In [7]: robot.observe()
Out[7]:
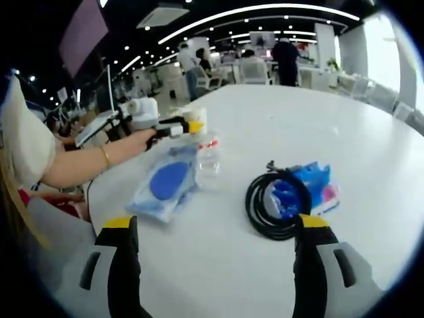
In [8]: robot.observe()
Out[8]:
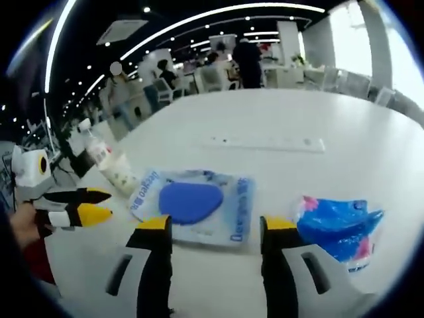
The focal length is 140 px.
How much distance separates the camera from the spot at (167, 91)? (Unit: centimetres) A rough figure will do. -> 240 centimeters.
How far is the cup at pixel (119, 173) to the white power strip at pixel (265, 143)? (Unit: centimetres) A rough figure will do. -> 31 centimeters.
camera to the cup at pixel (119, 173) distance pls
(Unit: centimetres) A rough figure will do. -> 22 centimeters.
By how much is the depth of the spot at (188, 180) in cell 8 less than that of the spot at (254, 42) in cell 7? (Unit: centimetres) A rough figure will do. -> 200 centimeters.
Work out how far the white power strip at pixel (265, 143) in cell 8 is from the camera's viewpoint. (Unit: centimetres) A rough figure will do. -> 30 centimeters.
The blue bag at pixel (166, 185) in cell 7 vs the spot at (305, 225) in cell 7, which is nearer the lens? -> The spot at (305, 225) in cell 7.
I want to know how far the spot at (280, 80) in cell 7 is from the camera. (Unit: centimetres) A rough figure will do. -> 211 centimeters.
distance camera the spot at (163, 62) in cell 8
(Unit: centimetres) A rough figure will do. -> 223 centimeters.
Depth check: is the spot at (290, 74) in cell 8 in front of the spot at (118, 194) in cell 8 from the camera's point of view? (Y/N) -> N.
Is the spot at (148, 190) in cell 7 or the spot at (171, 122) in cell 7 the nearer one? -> The spot at (148, 190) in cell 7.
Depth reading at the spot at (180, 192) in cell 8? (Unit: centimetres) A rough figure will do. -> 21 centimeters.
